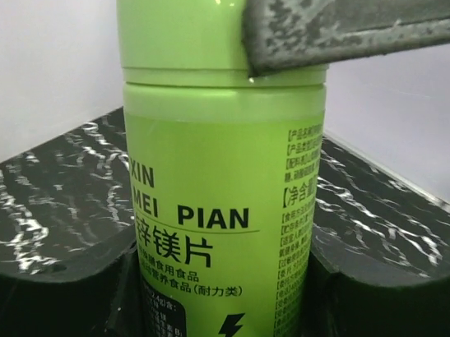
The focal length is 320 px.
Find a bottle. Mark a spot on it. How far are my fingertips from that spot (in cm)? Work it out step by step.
Where the fingertips would meet: pixel (224, 211), depth ≈ 14.9 cm
Bottle: pixel (224, 176), depth ≈ 6.7 cm
Forward = object depth - fingertip depth = 6.7 - 14.9 = -8.2 cm
Right of the fingertips ≈ 0.1 cm
Down from the fingertips ≈ -1.8 cm
Straight-line distance = √(forward² + right² + down²) = √((-8.2)² + 0.1² + (-1.8)²) = 8.4 cm
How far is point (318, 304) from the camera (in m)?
0.088
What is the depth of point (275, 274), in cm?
7.9
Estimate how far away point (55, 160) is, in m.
0.635
